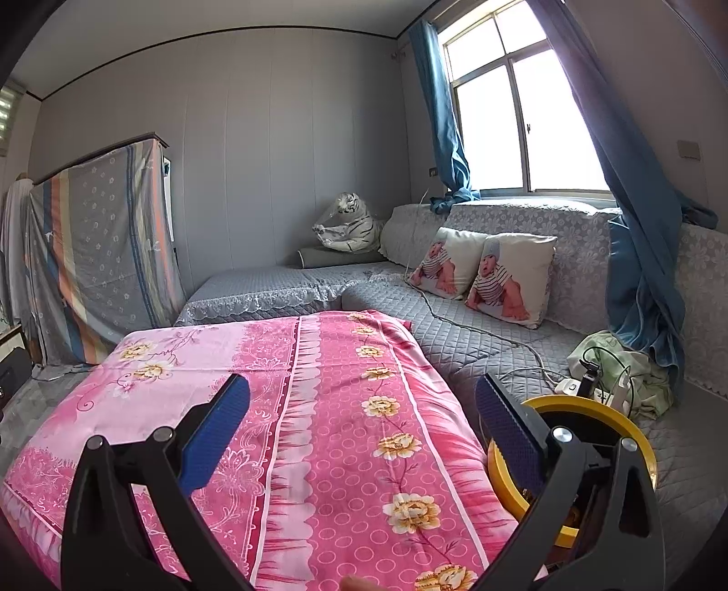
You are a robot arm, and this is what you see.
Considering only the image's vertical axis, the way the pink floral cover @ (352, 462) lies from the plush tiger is down.
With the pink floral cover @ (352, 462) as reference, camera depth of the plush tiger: farther.
